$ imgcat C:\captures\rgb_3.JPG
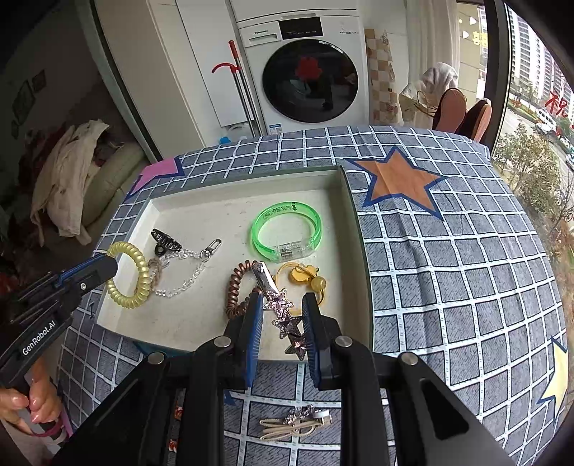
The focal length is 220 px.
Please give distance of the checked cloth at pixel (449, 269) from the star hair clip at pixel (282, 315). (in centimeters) I get 18 centimetres.
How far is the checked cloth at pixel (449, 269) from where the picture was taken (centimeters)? Maybe 18 centimetres.
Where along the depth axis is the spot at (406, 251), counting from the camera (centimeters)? 20 centimetres, roughly.
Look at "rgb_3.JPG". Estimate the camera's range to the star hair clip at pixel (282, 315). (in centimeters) About 12 centimetres.
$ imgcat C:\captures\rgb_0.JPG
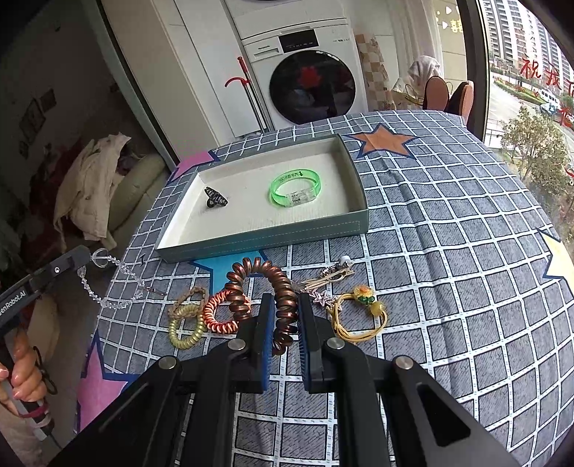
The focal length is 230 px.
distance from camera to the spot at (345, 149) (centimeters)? The depth is 33 centimetres.
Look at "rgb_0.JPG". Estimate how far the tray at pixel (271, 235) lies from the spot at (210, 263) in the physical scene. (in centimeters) 10 centimetres
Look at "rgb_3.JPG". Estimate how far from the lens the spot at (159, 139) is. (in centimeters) Roughly 89 centimetres.
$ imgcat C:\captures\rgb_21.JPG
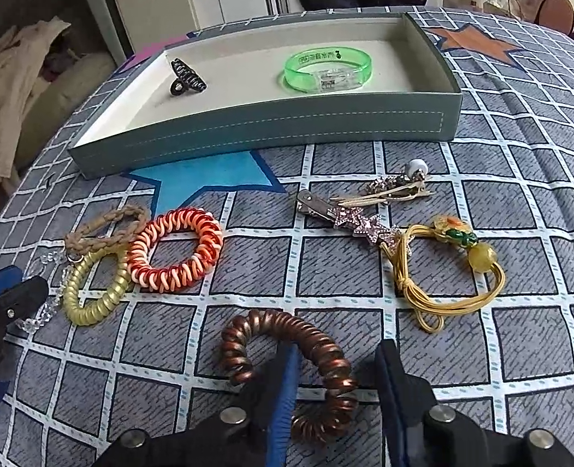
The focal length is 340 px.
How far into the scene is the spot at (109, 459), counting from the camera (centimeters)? Approximately 6 centimetres.
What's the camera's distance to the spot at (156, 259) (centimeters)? Somewhere near 18 centimetres.
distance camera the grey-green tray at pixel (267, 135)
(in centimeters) It's roughly 21 centimetres from the lens.
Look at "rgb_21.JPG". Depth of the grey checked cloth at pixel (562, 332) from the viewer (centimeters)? That's 10 centimetres.
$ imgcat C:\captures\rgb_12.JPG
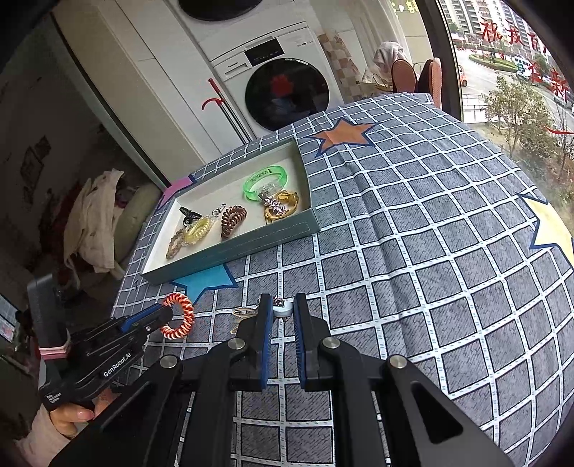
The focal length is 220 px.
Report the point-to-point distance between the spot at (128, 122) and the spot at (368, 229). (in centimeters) Around 126 centimetres, point to point.
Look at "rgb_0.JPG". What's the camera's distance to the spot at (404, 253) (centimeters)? The camera is 22 centimetres from the spot at (404, 253).
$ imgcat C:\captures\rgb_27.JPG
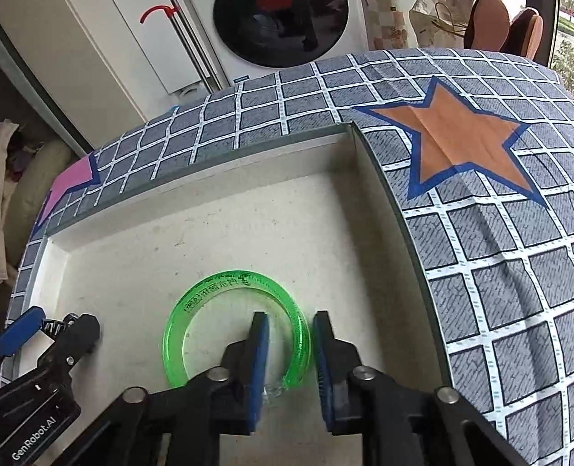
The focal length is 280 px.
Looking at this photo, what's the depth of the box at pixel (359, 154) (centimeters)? The box at pixel (359, 154) sits about 15 centimetres away.
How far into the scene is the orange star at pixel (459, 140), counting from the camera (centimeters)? The camera is 17 centimetres from the orange star at pixel (459, 140).
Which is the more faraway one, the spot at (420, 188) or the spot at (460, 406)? Looks like the spot at (420, 188).
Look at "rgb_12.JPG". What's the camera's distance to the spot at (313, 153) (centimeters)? Depth: 37 centimetres.
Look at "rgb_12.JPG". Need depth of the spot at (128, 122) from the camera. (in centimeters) 83 centimetres, roughly.
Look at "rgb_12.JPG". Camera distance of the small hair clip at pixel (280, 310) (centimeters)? I'd estimate 12 centimetres.
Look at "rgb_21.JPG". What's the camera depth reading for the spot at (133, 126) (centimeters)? That's 29 centimetres.
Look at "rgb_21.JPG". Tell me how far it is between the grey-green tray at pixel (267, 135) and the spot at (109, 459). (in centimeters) Somewhere around 19 centimetres.
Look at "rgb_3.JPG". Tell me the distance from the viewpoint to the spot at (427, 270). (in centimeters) 18 centimetres, roughly.
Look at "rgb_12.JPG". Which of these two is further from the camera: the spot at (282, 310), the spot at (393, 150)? The spot at (393, 150), it's more distant.
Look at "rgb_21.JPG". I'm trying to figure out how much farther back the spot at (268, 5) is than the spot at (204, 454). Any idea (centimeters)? by 88 centimetres
